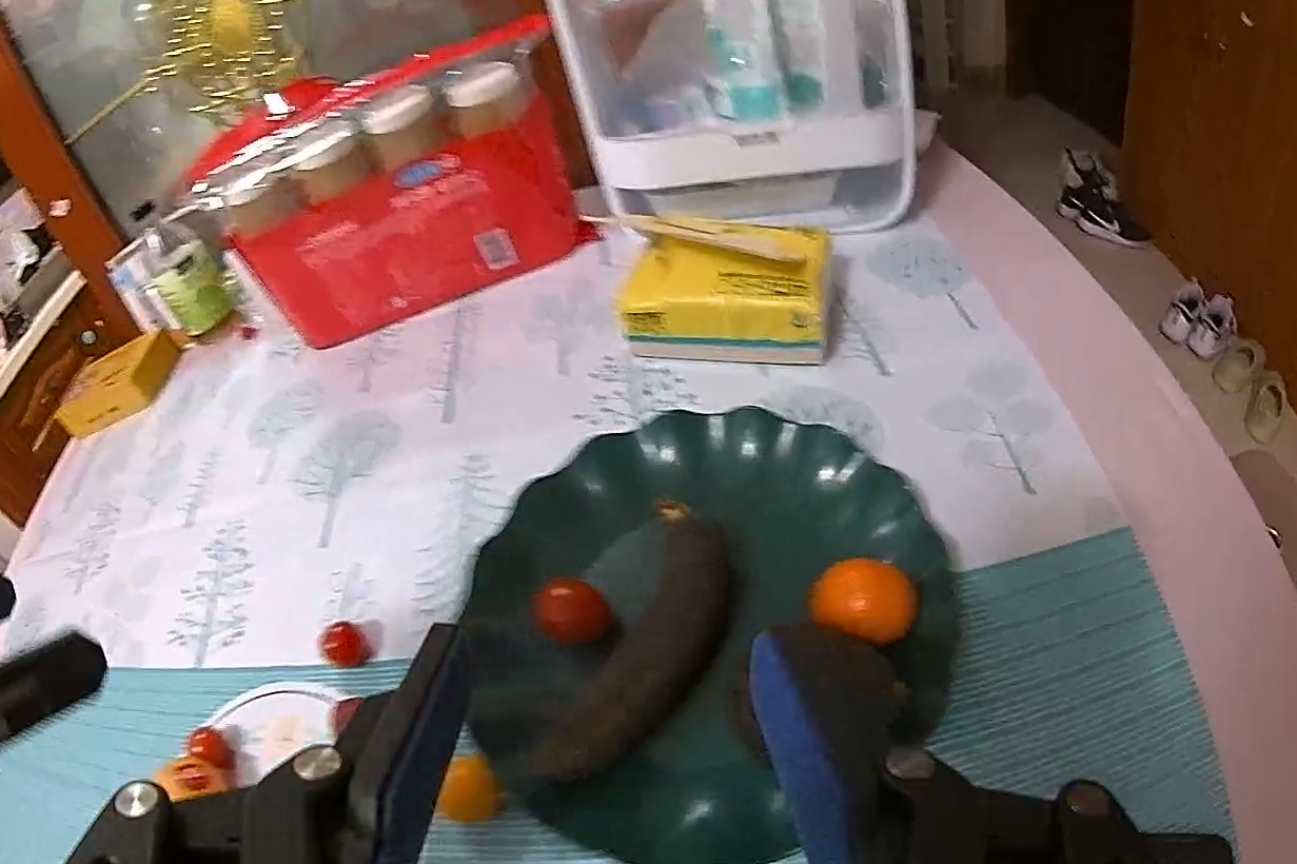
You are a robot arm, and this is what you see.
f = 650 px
The actual distance between the dark green scalloped plate at 798,497 and the red tomato at 569,607 is close to thirteen centimetres.
The camera sees the dark green scalloped plate at 798,497 at a depth of thirty-two centimetres.
Looking through the camera, the red tomato at 569,607 is about thirty centimetres away.
